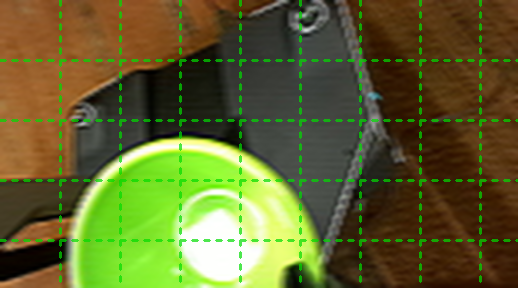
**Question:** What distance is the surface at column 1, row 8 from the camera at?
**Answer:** 132.0 centimeters

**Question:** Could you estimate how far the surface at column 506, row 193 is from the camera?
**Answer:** 58.9 centimeters

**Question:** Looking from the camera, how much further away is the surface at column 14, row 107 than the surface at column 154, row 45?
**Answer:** 25.8 centimeters

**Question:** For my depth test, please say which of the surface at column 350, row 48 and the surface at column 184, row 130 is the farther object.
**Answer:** the surface at column 184, row 130

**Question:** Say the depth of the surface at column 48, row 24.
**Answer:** 118.3 centimeters

